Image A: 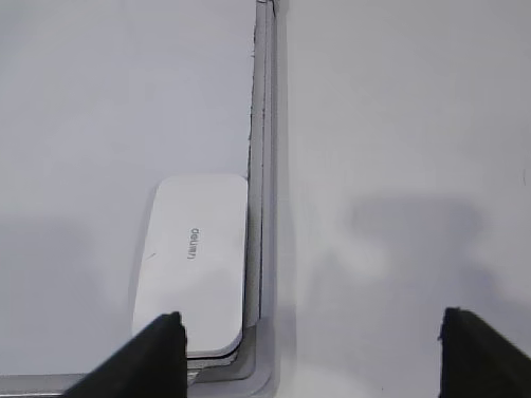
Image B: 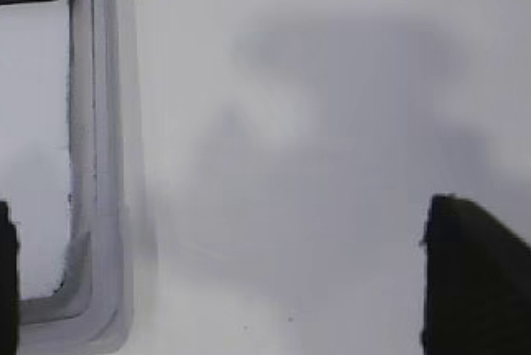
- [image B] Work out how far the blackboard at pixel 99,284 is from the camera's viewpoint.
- ~30.3 cm.
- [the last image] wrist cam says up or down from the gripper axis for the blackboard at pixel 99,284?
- Down.
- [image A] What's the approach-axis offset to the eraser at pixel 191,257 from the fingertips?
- ~17.9 cm.
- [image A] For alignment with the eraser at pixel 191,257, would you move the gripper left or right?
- Left.
